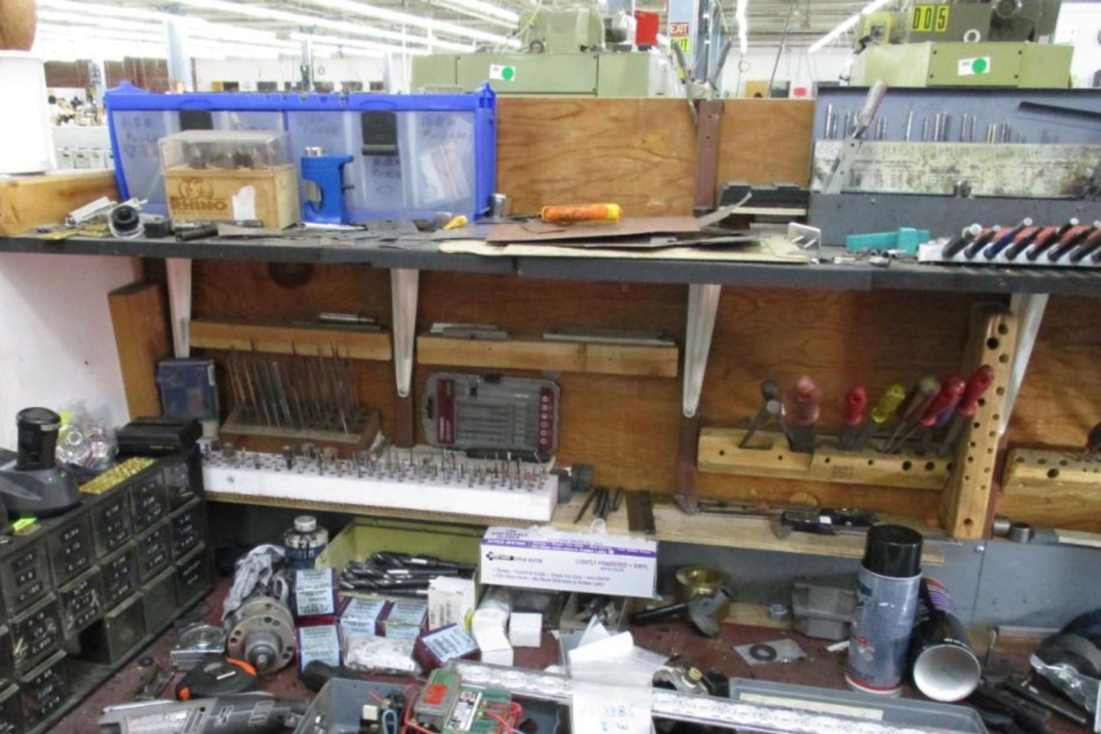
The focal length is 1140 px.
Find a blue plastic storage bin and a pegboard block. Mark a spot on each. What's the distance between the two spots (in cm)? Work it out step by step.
Blue plastic storage bin: at (337, 128), depth ≈ 153.0 cm
Pegboard block: at (816, 463), depth ≈ 154.0 cm
Difference in the image plane ≈ 78.7 cm
Depth difference = 154.0 - 153.0 = 1.0 cm
Total distance = √(difference in the image plane² + depth difference²) = √(78.7² + 1.0²) = 78.7 cm
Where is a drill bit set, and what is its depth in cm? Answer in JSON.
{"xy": [388, 480], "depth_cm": 162.9}
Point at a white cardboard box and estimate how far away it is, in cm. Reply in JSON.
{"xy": [569, 561], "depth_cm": 157.6}
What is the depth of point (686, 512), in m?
1.649
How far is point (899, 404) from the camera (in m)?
1.531
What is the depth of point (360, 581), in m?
1.683
